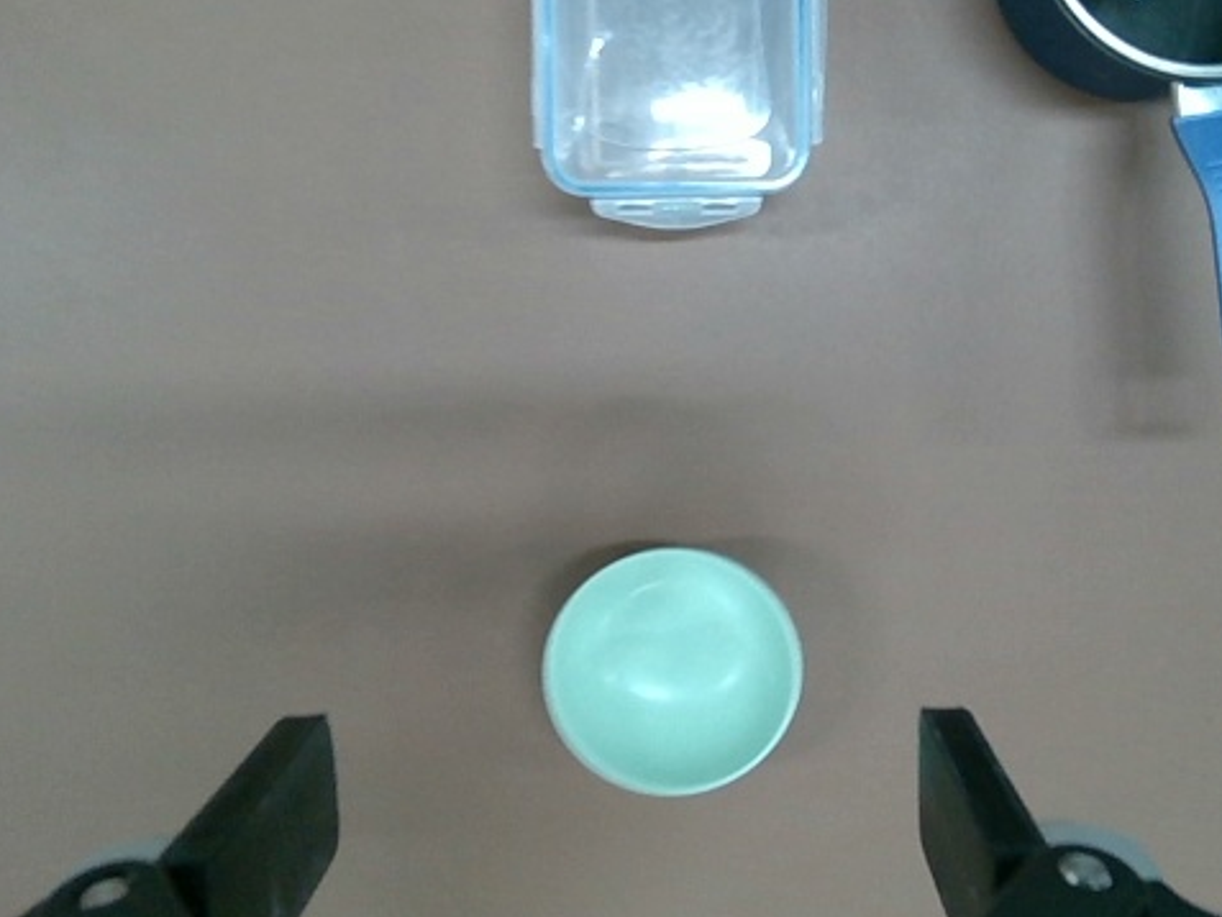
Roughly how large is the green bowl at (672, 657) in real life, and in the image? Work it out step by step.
Actual size ≈ 13.9 cm
Opposite edges: (544, 672), (800, 672)
Apparent size = 800 - 544 = 256 px
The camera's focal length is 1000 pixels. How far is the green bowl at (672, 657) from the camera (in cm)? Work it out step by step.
Depth = focal length * actual size / apparent size = 1000 * 13.9 / 256 = 54.3 cm
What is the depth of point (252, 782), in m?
0.126
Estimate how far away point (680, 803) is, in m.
0.581
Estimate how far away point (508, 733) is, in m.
0.578
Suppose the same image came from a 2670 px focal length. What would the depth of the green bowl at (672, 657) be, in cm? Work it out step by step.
Depth = focal length * actual size / apparent size = 2670 * 13.9 / 256 = 145.0 cm
